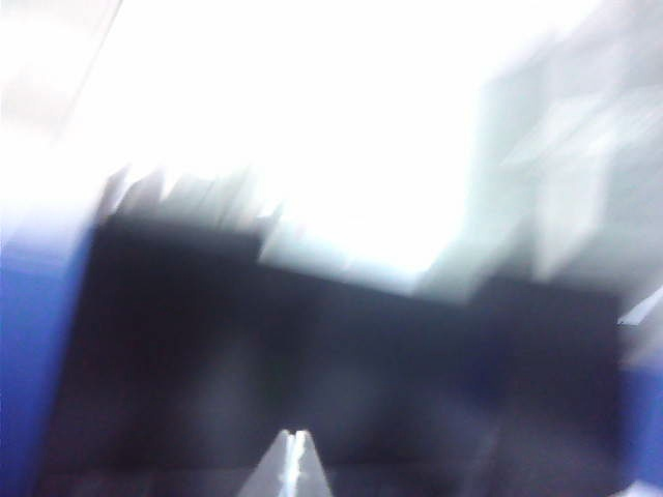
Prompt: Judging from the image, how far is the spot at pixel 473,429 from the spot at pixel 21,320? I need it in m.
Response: about 0.616 m

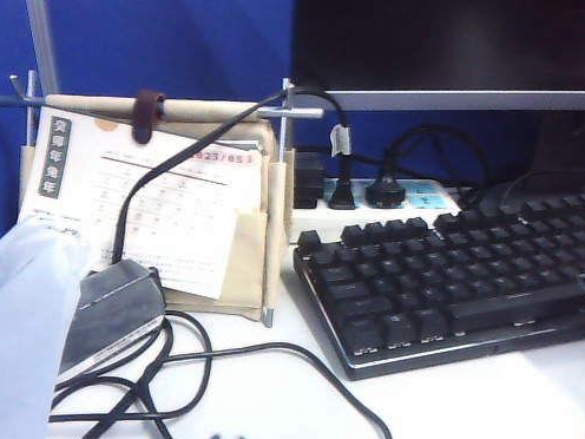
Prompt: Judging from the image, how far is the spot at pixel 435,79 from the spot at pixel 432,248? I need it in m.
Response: about 0.141 m

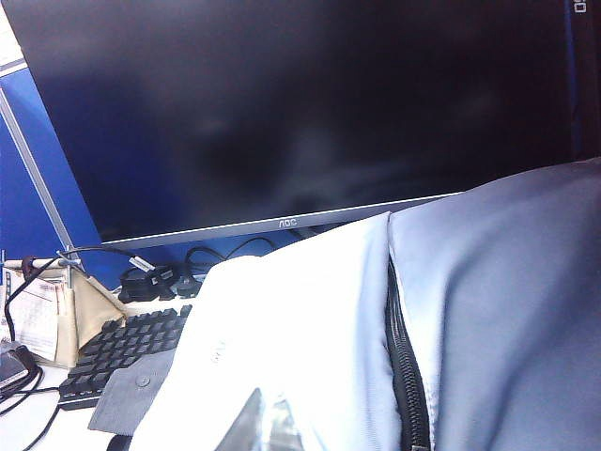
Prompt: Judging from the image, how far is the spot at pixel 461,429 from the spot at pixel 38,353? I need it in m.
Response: about 0.638 m

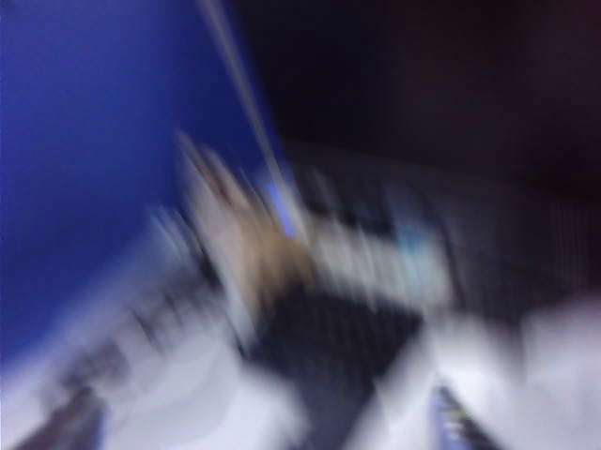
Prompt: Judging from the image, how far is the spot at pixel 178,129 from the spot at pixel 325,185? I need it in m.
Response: about 0.269 m

